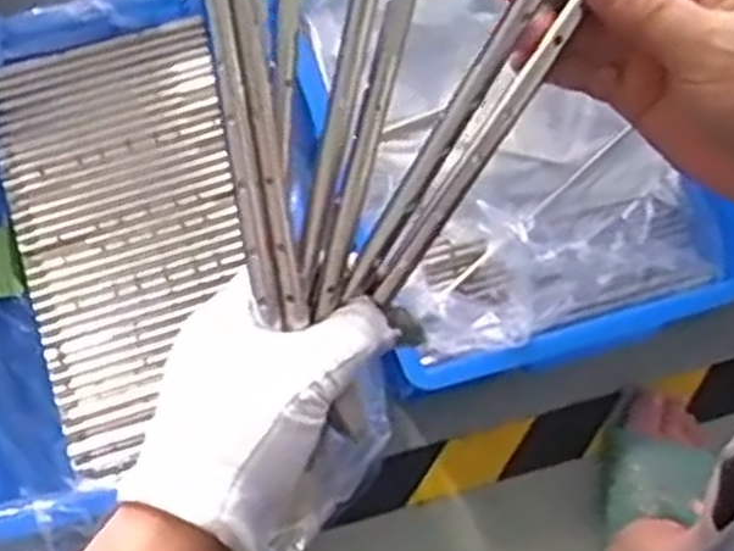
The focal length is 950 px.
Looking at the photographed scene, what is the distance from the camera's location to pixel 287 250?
1.135 feet

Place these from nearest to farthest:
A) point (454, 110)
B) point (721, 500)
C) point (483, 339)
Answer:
point (454, 110)
point (721, 500)
point (483, 339)

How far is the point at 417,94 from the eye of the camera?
86.5 centimetres

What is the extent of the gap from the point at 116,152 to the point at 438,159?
48.6 centimetres

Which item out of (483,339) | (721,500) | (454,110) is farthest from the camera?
(483,339)

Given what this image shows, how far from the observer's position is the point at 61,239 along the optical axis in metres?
0.755

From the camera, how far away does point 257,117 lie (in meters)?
0.334

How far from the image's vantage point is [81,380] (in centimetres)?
72.4

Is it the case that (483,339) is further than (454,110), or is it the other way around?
(483,339)

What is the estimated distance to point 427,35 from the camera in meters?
0.853

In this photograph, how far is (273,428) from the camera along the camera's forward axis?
320 millimetres

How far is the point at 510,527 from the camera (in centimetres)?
80.2

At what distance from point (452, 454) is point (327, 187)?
0.497 meters

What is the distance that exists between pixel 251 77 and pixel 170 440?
5.13 inches

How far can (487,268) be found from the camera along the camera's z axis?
773 millimetres

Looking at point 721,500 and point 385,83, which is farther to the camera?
point 721,500

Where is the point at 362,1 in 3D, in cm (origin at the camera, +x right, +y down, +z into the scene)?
(-0.2, -9.7, 34.0)

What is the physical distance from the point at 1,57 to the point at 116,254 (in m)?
0.202

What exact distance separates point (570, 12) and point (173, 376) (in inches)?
7.63

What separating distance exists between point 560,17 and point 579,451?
56.9 centimetres

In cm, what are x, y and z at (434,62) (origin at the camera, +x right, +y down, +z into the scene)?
(5.8, -18.7, 85.3)

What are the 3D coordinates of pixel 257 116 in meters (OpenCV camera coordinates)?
(-0.039, -0.056, 0.333)
